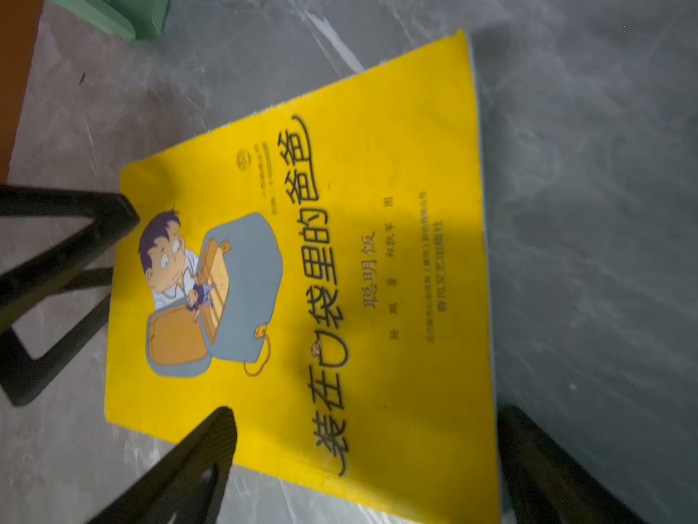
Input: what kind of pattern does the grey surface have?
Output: marble-like, with pale veins
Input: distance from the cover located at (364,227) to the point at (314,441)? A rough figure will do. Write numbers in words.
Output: eight centimetres
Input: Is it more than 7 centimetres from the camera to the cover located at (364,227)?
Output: yes
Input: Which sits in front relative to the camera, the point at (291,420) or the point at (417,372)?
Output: the point at (417,372)
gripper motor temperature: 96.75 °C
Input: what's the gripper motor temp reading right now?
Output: The gripper motor temperature reads 96.75 °C.
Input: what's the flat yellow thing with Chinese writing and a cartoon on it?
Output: a children's book
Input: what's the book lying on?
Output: It's lying on a grey marbled surface.
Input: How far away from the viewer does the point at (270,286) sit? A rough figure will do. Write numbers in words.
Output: thirteen centimetres
